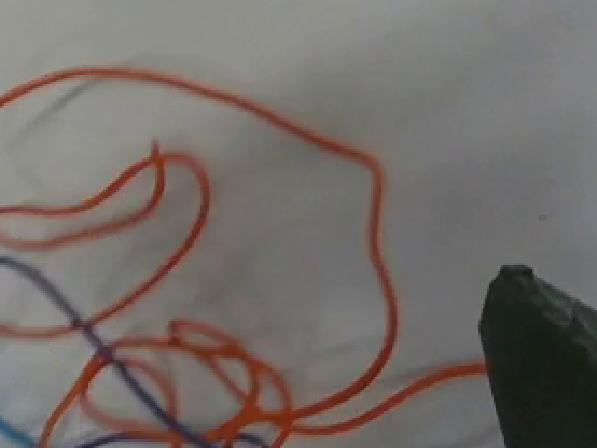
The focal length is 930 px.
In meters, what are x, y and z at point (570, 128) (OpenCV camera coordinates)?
(0.050, -0.019, 0.179)

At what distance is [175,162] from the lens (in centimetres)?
20.2

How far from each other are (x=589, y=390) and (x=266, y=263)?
0.099m

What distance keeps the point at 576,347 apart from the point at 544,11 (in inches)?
3.41

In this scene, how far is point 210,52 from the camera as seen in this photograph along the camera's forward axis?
19.7 cm

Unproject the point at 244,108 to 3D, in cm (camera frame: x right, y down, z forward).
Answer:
(-1.2, -2.5, 19.6)

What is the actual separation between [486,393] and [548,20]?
2.89 inches

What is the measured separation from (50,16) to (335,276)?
0.287ft

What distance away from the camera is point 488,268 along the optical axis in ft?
0.609

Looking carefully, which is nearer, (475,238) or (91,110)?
(475,238)

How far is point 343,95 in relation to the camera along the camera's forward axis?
19.0 centimetres

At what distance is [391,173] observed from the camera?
0.189 m

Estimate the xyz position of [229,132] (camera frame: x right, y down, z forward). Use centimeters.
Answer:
(-1.6, -2.0, 19.8)

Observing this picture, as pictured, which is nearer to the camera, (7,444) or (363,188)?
(363,188)

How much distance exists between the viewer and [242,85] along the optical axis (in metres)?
0.196

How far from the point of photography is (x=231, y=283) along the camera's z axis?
0.201 m

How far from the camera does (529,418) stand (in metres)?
0.132

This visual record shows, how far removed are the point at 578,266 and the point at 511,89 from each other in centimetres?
3.6

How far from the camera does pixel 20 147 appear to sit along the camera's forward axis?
0.212 m

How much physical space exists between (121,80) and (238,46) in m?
0.028
